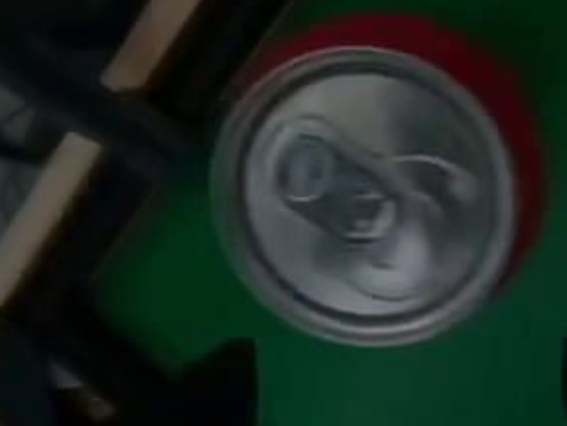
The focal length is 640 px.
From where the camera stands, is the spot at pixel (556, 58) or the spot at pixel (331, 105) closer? The spot at pixel (331, 105)
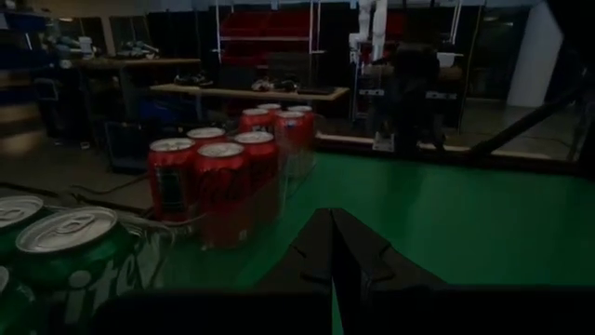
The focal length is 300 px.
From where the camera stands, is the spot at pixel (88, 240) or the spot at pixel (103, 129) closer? The spot at pixel (88, 240)
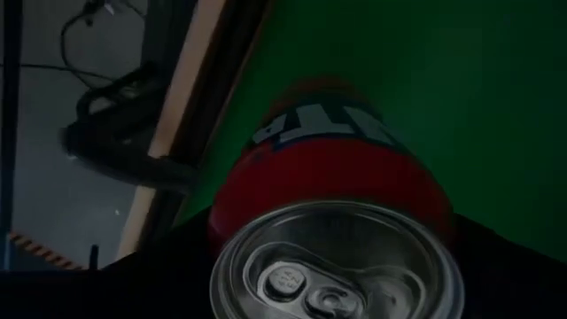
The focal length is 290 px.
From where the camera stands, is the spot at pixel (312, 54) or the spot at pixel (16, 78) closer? The spot at pixel (312, 54)
